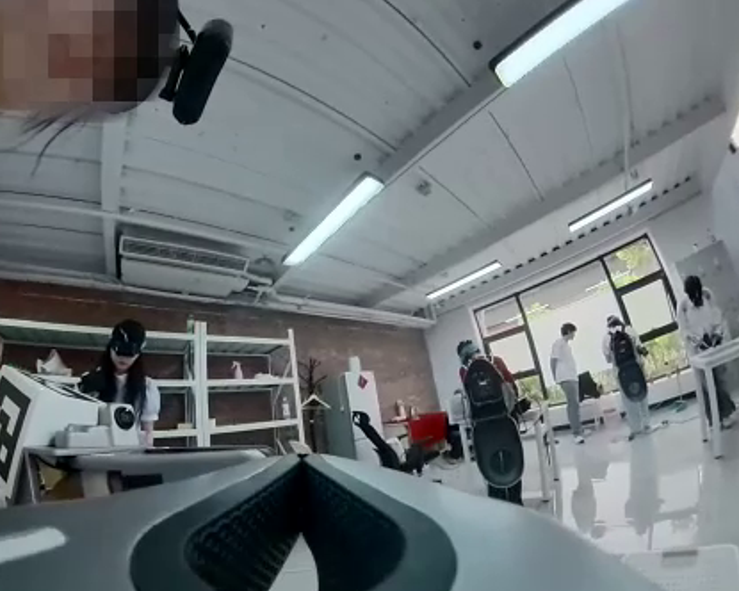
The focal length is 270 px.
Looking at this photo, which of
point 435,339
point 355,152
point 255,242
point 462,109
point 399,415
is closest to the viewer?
point 462,109

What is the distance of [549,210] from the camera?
3.006m

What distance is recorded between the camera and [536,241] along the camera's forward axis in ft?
13.522

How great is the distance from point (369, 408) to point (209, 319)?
232.7cm

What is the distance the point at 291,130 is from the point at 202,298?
7.029ft

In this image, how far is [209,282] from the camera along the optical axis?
257.4cm

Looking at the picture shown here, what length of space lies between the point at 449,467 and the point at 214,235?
410.5 cm

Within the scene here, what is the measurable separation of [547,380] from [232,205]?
564.0cm

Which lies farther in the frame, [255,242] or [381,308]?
[381,308]

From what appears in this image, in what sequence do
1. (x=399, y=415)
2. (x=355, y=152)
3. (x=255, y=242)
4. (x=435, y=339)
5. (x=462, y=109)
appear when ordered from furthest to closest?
(x=435, y=339) → (x=399, y=415) → (x=255, y=242) → (x=355, y=152) → (x=462, y=109)

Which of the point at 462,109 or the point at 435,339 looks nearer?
the point at 462,109

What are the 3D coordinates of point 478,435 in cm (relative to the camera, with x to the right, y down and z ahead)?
(77.9, 93.0, 170.9)

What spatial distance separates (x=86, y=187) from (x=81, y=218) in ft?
1.376

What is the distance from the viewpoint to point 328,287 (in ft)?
13.596

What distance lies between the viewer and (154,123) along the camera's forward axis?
127.0cm

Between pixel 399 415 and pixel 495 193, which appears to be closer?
pixel 495 193

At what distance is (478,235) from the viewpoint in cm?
360.2

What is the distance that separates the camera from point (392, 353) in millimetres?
5074

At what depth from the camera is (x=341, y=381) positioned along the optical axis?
3.307 m

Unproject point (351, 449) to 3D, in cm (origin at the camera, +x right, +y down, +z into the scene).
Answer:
(-15.8, 186.9, 298.3)

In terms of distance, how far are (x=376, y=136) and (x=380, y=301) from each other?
2.950 metres

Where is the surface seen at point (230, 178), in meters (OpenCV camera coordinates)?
(-1.078, -0.976, 1.920)

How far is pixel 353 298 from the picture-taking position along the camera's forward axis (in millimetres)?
4733
